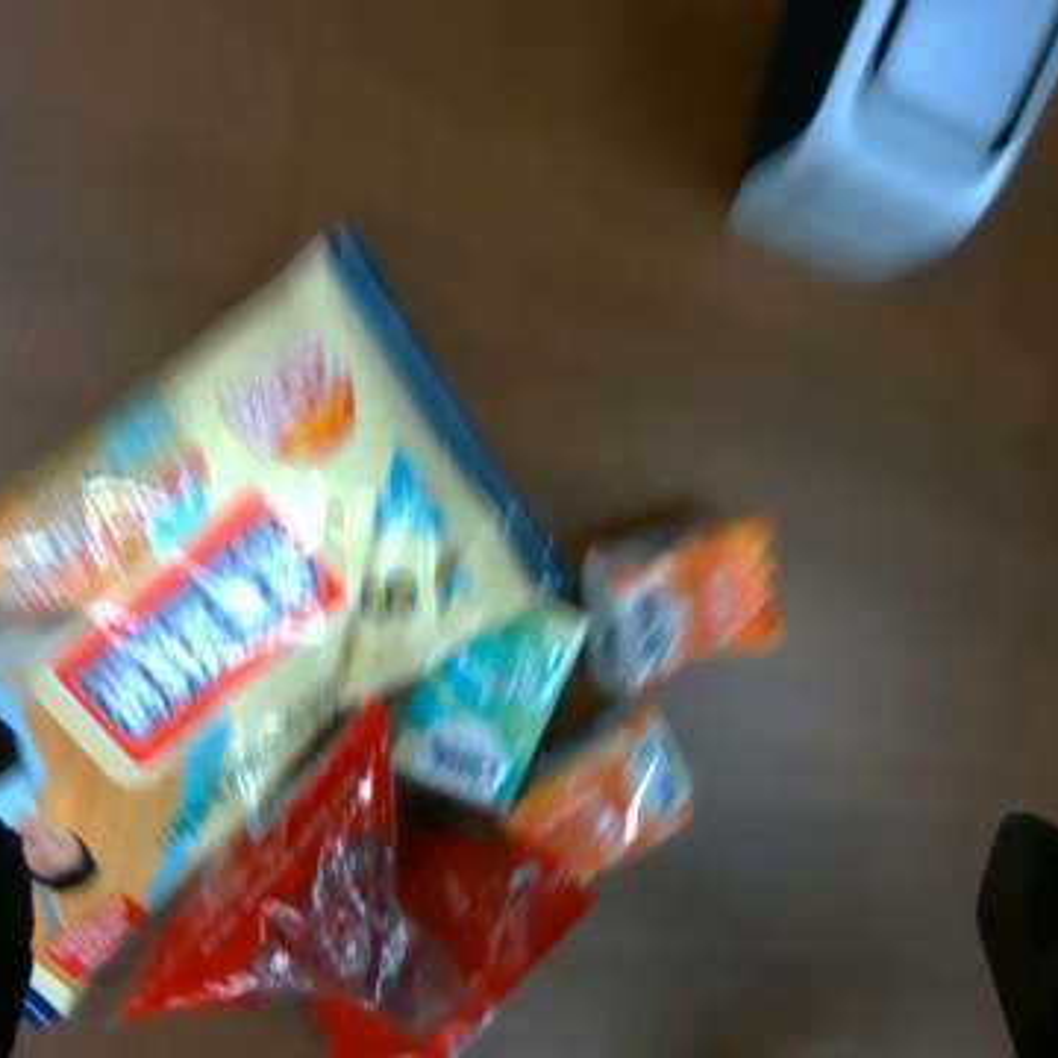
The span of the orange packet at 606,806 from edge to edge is 0.064 metres.
